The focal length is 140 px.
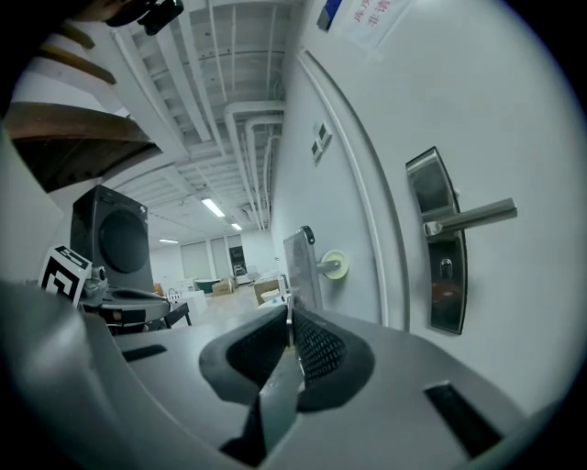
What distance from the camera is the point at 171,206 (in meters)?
2.208

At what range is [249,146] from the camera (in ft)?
4.261

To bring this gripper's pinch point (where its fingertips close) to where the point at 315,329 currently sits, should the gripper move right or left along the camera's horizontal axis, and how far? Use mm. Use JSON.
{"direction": "right", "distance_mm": 21}

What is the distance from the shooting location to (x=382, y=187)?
11.82 inches

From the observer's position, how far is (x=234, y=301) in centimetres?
376.4

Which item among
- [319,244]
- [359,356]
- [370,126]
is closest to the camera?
[359,356]

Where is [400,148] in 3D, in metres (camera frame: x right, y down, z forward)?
(0.213, -0.179, 0.206)

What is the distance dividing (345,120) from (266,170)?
1.630 metres

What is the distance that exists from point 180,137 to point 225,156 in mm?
557

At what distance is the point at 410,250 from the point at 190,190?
2.976m

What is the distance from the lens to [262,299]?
9.706 ft

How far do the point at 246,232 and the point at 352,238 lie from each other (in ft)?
12.966

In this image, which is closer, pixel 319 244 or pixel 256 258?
pixel 319 244

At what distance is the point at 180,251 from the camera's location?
11.998ft

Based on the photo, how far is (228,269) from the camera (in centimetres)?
411.8

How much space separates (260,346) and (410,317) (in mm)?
358

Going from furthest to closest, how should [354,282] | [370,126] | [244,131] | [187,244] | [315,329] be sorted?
[187,244] → [244,131] → [354,282] → [370,126] → [315,329]

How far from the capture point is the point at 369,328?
0.064 m

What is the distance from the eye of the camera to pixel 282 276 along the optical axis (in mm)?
3036

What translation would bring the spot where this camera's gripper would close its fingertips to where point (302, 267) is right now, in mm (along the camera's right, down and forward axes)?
(45, 71, 468)

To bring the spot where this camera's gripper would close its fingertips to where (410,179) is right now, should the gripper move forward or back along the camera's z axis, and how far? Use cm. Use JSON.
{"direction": "forward", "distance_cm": 9.5}

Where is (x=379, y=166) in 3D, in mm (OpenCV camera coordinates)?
(215, -179, 291)

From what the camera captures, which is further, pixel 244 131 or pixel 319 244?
pixel 244 131

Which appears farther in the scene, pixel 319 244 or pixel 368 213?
pixel 319 244

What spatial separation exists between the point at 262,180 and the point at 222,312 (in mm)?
3251

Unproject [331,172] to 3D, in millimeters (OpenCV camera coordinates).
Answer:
(161, -277, 538)

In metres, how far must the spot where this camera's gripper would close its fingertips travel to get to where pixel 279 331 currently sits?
0.023
